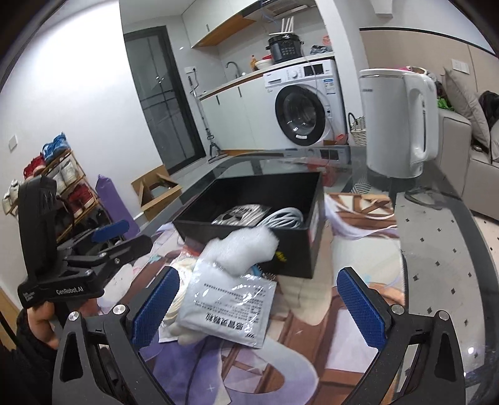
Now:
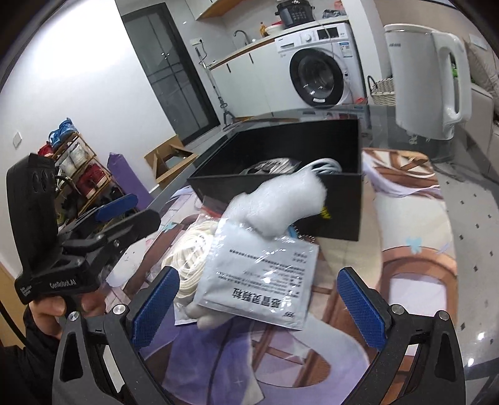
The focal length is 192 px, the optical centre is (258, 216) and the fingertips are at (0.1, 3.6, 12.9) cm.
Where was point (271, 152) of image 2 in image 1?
[245, 199]
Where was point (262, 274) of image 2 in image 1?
[229, 303]
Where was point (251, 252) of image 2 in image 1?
[221, 286]
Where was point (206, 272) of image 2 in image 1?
[186, 300]
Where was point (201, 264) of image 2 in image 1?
[182, 294]
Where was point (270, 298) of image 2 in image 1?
[235, 322]
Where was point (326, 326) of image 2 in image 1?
[280, 345]
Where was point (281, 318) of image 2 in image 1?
[244, 338]
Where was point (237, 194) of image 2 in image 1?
[212, 238]
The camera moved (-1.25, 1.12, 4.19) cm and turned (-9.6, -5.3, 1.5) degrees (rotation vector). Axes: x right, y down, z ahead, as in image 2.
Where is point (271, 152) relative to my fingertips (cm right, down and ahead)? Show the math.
Match in image 1: (245, 199)
Lens distortion: too large to triangulate
Estimated depth ~ 26.4 cm
Right of the camera ~ 1.9 cm
Down from the camera ~ -9.2 cm
From the fingertips = (right, down, depth) - fingertips = (1.9, -9.2, 26.4) - (0.1, 3.6, 12.9) = (1.8, -12.8, 13.5) cm
Between the fingers? no
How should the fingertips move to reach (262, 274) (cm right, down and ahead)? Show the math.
Match in image 1: (229, 303)
Lens distortion: too large to triangulate
Estimated depth ~ 13.3 cm
Right of the camera ~ 0.3 cm
Down from the camera ~ 4.2 cm
From the fingertips = (right, down, depth) - fingertips = (0.3, 4.2, 13.3) - (0.1, 3.6, 12.9) = (0.2, 0.6, 0.4) cm
Between the fingers? yes
